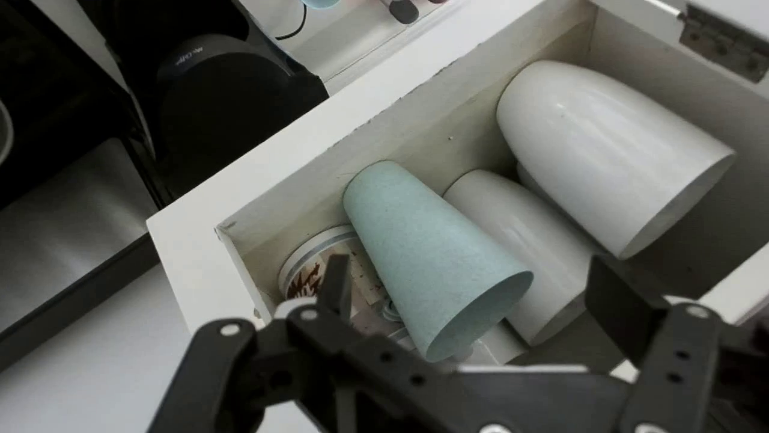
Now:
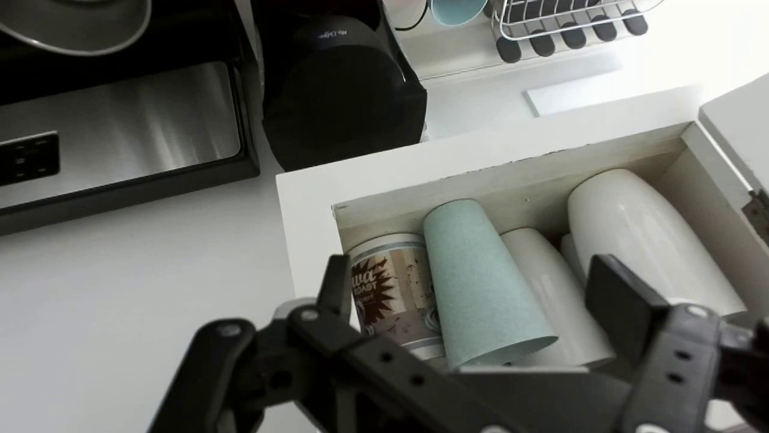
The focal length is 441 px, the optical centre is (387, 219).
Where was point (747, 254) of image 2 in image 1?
[710, 92]
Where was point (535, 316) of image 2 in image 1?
[493, 258]
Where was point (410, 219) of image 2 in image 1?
[327, 210]
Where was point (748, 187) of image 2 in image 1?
[675, 12]
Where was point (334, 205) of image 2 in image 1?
[219, 227]
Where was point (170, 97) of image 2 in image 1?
[75, 193]
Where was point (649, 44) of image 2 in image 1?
out of view
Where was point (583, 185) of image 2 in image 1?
[504, 97]
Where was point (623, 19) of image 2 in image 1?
out of view
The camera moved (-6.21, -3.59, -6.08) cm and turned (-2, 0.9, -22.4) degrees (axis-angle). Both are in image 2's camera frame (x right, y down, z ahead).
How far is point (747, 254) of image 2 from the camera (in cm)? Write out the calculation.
Match in image 1: (710, 92)
Lens distortion: small
Without the rotation = (710, 92) rotated by (2, -0.9, 22.4) degrees = (728, 208)
Parallax in y = 208 - 254 = -46 px
Pixels from centre = 208 - 219 = -11 px
Depth = (focal length * move down - pixels from centre * move ahead) / parallax = (441 * (-3.59) - (-11) * (-6.08)) / (-46) = (-1583.19 - 66.88) / (-46) = -1650.07 / (-46) = 35.9 cm
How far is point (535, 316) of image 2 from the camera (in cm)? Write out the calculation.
Match in image 1: (493, 258)
Lens distortion: small
Without the rotation = (493, 258) rotated by (2, -0.9, 22.4) degrees = (466, 279)
Parallax in x = 466 - 535 = -69 px
Pixels from centre = 466 - 387 = 79 px
Depth = (focal length * move right - pixels from centre * move ahead) / parallax = (441 * (-6.21) - 79 * (-6.08)) / (-69) = (-2738.61 - (-480.32)) / (-69) = -2258.29 / (-69) = 32.7 cm
